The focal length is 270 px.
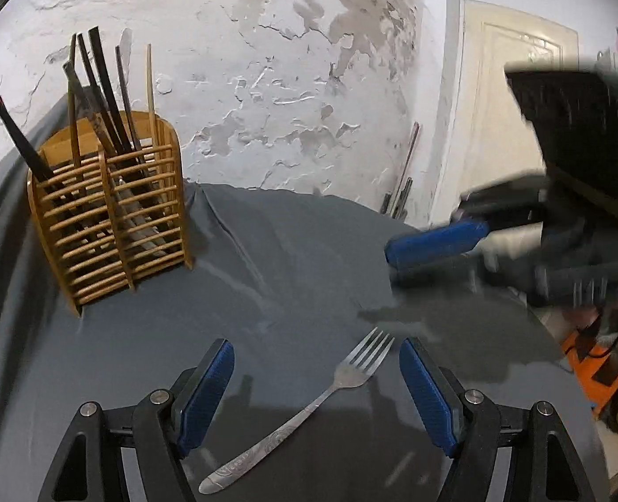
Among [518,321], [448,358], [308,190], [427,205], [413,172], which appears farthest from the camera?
[427,205]

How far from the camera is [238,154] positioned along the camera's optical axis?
1.907 ft

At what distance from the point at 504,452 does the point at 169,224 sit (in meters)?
0.30

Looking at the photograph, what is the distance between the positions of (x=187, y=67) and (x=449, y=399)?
589mm

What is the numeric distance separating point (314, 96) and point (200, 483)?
806mm

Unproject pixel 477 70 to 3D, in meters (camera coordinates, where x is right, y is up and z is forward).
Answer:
(0.945, 1.053, 1.069)

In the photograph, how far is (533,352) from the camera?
163mm

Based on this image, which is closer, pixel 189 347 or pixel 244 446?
pixel 244 446

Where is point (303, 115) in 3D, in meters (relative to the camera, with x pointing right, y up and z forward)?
(-0.017, 0.372, 0.676)

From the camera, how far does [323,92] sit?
69.3 cm

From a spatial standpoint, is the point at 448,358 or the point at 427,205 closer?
the point at 448,358

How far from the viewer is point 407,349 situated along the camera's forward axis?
9.8 centimetres

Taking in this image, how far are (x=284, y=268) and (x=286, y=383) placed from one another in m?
0.12

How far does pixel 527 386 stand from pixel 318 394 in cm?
16.0

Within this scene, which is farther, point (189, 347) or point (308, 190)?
point (308, 190)

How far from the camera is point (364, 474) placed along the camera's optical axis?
9.8 centimetres

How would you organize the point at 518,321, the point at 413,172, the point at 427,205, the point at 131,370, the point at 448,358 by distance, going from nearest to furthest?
the point at 131,370 → the point at 448,358 → the point at 518,321 → the point at 413,172 → the point at 427,205

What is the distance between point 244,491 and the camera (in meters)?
0.09

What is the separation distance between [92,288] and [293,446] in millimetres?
198

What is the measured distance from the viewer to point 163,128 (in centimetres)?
18.0

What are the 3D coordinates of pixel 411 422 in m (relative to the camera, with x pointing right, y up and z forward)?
(0.058, -0.096, 0.123)

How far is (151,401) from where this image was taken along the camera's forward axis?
63 millimetres

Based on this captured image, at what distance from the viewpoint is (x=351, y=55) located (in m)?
0.70
